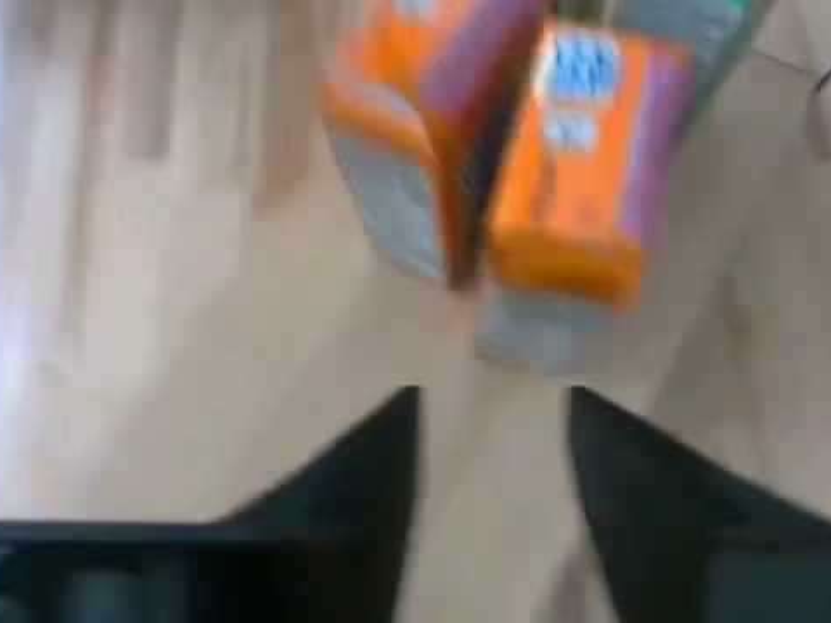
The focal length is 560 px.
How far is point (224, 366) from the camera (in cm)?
25.9
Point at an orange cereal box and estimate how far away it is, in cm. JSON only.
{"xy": [579, 198], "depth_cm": 13.9}
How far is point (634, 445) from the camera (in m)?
0.079
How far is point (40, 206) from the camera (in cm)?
33.8
